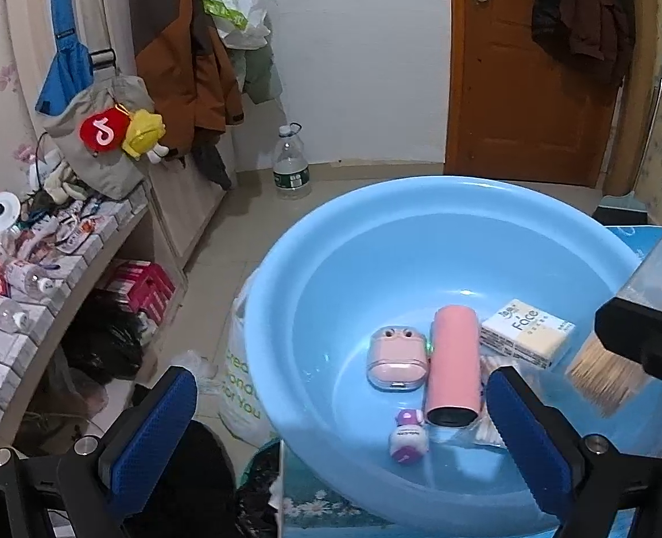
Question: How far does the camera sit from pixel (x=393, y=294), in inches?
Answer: 11.0 in

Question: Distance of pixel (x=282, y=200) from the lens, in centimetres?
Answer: 155.7 cm

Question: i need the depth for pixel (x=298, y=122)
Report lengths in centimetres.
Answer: 149.3 cm

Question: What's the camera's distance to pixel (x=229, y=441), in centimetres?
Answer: 74.0 cm

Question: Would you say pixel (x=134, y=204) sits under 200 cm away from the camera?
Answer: yes

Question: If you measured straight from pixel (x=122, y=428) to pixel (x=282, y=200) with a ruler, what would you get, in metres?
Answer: 1.534 m

